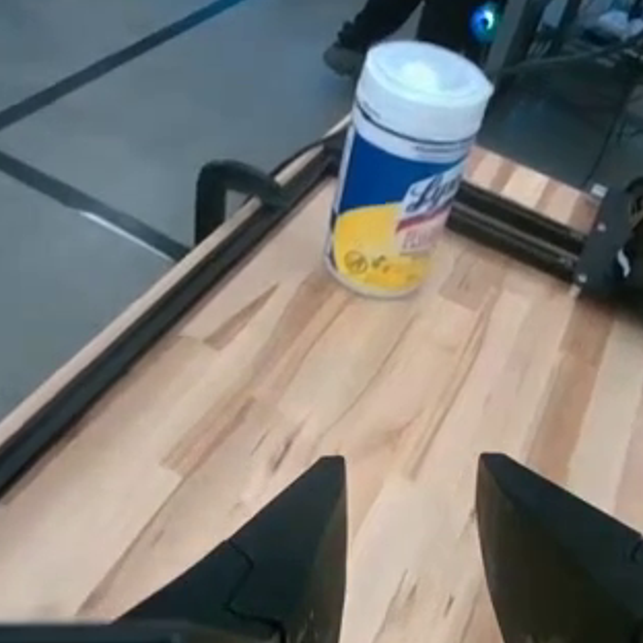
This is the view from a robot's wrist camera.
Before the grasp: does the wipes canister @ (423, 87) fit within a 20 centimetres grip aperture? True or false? True.
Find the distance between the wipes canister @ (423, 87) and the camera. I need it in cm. Its depth is about 52 centimetres.
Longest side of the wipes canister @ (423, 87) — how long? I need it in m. 0.23 metres.
